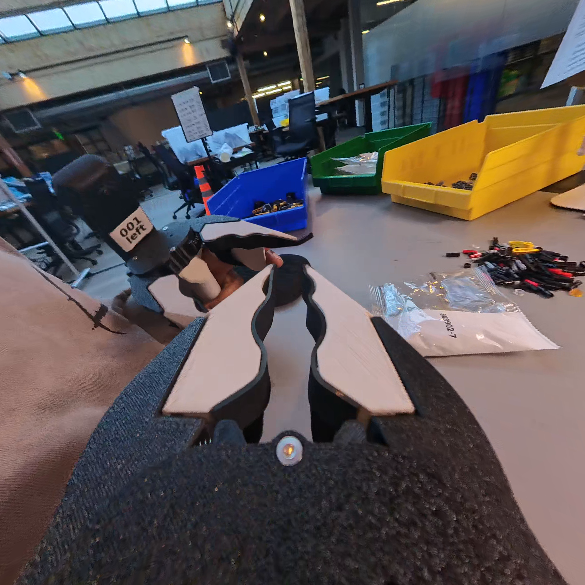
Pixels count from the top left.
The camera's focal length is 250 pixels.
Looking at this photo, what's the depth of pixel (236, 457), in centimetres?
Close to 5 centimetres.
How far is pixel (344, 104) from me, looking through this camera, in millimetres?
It's about 3355 millimetres away.
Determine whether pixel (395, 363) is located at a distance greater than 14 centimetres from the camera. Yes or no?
No.
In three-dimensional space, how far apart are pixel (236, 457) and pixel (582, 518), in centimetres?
Straight line: 20 centimetres.
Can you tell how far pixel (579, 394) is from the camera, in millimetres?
Close to 174 millimetres.
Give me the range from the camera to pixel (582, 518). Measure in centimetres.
Roughly 13 centimetres from the viewpoint.
